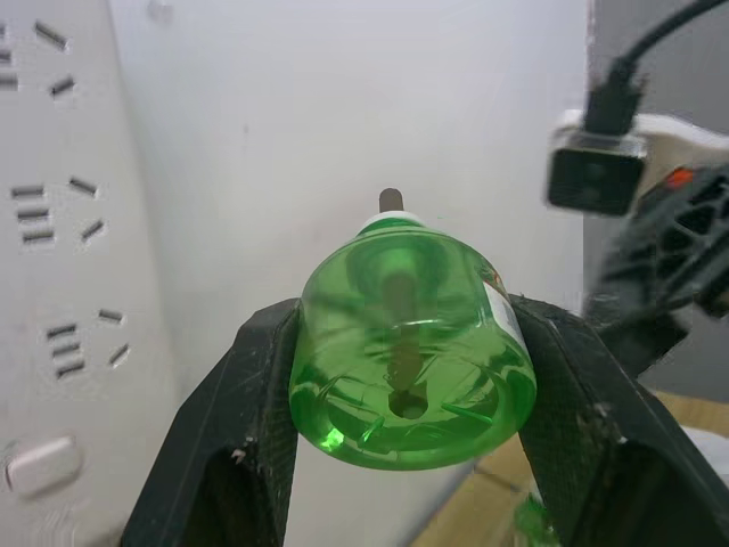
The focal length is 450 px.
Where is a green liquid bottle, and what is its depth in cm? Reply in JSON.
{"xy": [414, 375], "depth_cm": 7.5}
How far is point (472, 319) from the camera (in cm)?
7.1
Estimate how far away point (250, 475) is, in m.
0.06
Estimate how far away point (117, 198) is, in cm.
14.4
